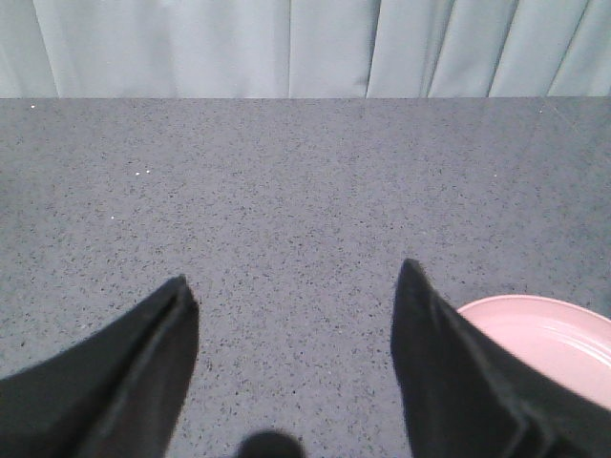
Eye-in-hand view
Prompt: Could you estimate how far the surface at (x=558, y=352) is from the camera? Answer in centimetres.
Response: 36.8 centimetres

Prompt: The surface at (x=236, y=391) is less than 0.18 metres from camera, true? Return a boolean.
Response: false

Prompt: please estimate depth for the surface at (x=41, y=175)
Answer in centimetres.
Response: 52.5 centimetres

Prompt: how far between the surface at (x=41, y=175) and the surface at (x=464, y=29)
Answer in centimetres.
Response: 56.7 centimetres

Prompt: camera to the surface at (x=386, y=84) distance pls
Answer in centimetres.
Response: 68.9 centimetres

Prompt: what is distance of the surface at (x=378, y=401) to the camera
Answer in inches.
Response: 13.3 inches

